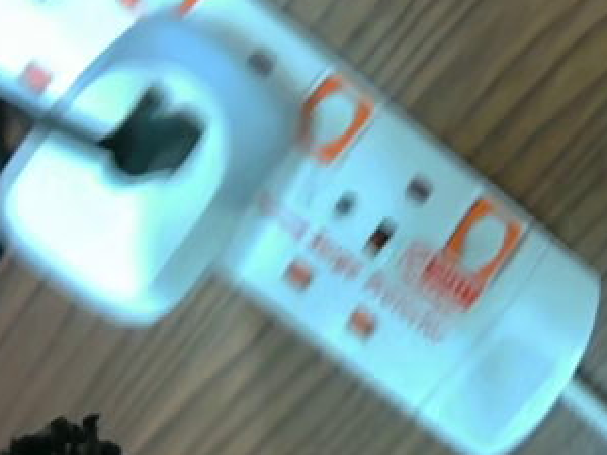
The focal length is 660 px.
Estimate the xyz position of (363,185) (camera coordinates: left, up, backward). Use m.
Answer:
(-0.017, 0.012, -0.182)

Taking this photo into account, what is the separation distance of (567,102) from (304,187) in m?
0.087

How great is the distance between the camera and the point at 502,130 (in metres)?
0.198

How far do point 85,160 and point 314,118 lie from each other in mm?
58

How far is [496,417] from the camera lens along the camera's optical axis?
188 millimetres

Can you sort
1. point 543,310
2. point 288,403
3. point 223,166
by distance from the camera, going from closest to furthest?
1. point 223,166
2. point 543,310
3. point 288,403

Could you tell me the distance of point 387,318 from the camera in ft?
0.610

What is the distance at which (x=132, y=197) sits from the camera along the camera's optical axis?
0.158 meters

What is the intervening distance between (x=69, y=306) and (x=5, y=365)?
0.029 metres

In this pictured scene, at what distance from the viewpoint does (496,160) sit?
7.86 inches

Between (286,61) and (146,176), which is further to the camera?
(286,61)

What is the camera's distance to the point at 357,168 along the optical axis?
0.181m

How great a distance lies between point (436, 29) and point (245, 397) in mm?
133

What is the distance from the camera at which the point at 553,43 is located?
0.192 m

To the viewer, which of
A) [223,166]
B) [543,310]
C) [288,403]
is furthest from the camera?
[288,403]

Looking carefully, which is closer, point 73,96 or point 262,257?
point 73,96

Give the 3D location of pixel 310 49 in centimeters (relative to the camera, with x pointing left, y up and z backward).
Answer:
(-0.3, 5.0, -18.5)

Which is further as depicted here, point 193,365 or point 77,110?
point 193,365

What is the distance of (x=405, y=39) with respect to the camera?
0.198m

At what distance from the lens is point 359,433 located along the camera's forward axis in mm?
220

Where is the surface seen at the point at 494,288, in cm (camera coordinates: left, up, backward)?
(-5.4, -1.7, -18.1)

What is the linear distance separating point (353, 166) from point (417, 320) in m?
0.047

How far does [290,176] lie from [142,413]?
0.099m
